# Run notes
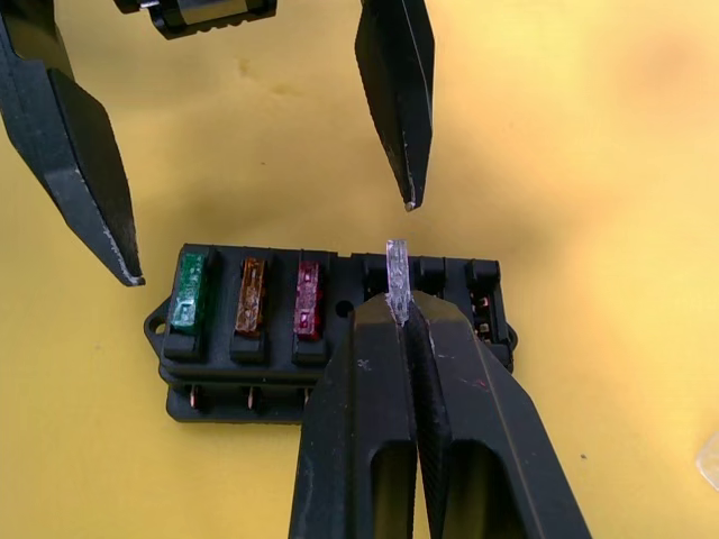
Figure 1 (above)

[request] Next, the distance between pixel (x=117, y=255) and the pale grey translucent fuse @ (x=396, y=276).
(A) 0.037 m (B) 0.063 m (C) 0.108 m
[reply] B
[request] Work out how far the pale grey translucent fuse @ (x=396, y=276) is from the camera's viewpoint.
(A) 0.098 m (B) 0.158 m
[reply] A
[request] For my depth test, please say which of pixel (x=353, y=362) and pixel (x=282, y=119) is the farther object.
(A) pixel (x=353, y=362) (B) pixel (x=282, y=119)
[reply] B
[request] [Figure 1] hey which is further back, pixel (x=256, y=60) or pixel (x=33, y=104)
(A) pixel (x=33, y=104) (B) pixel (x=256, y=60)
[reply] B
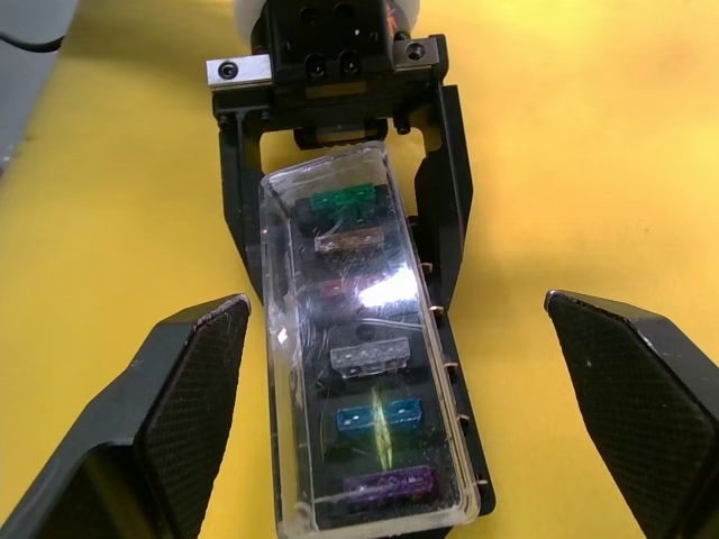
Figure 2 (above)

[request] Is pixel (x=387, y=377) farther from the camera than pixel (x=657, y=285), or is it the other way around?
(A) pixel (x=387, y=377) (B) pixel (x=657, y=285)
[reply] B
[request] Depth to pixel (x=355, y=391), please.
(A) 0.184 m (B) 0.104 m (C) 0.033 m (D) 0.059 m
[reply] B
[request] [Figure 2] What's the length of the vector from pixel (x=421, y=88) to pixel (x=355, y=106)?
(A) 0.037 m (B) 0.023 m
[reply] B
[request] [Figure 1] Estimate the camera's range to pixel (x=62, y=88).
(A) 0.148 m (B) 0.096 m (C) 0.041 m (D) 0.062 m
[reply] B
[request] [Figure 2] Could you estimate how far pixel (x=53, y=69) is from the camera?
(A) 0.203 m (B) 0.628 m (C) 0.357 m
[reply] A
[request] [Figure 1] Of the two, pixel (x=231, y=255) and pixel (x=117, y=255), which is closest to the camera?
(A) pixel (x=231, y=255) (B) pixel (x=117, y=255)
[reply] B
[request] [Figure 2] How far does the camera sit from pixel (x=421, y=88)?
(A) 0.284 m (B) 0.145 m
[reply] B
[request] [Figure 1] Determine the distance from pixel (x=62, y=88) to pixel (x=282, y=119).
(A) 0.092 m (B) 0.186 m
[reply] A
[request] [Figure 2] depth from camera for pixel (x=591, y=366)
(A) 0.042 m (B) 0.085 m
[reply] B
